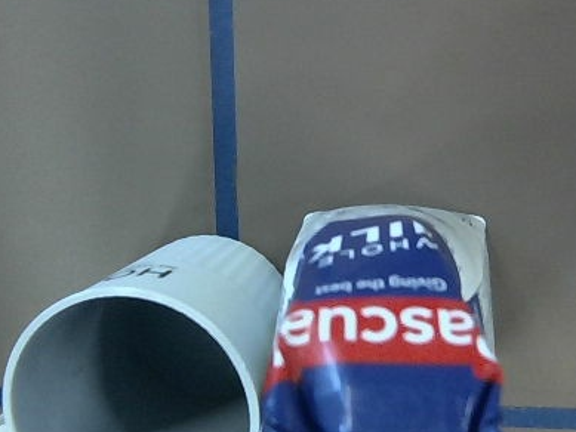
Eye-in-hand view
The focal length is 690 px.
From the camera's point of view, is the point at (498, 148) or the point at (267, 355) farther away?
point at (498, 148)

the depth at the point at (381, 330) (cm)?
15.3

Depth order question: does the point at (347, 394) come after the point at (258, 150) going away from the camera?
No.

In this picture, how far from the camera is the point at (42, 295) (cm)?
32.5

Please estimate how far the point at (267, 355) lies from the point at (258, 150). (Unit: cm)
10.0

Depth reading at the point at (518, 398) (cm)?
29.4

